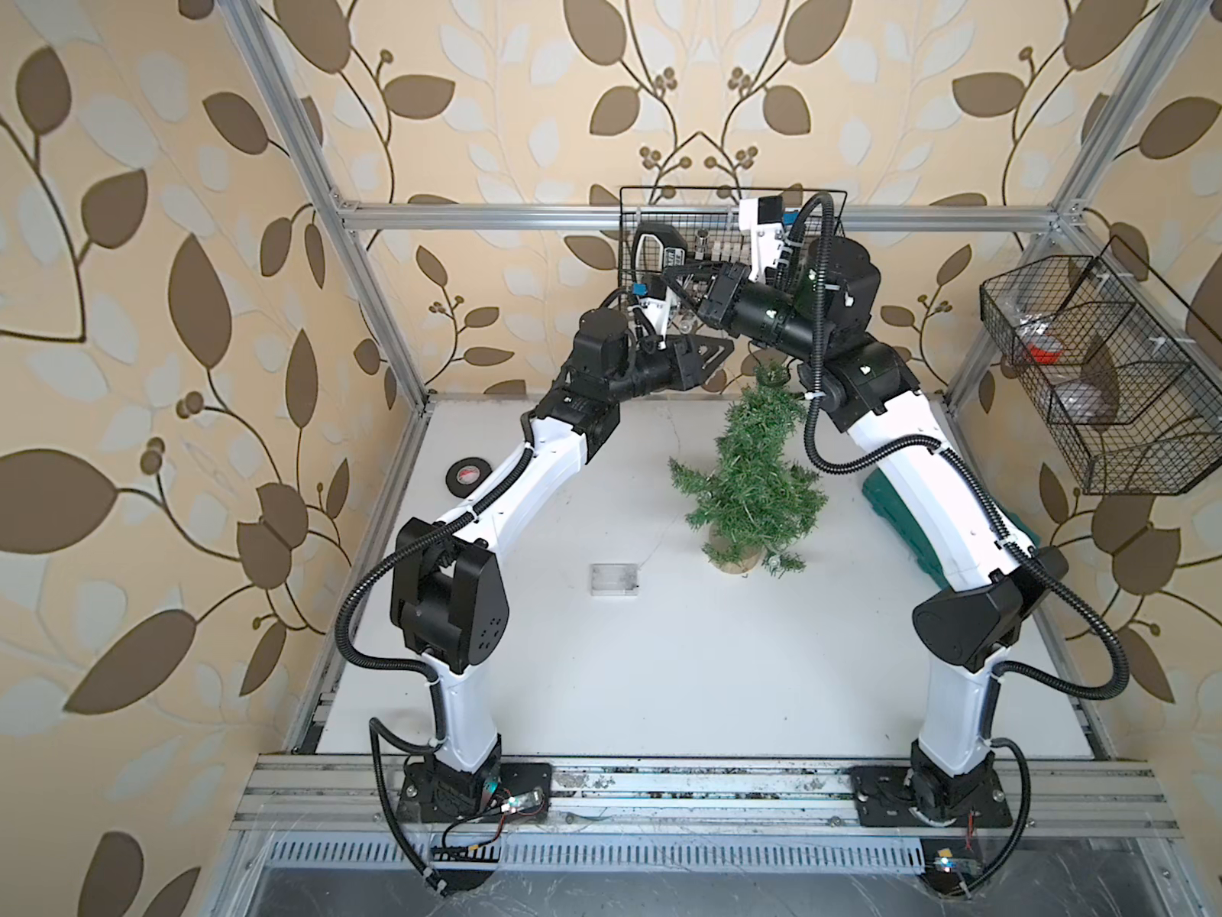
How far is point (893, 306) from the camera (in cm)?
109.5
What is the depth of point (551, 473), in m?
0.584
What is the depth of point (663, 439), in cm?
93.3
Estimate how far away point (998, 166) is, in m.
0.889
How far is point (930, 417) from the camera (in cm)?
52.6
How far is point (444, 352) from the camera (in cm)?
119.3
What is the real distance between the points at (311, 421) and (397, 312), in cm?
30.8
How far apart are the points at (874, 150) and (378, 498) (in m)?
1.086
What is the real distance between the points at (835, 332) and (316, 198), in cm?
85.4
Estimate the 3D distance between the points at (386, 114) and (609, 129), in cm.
33.2
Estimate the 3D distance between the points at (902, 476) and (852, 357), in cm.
12.2
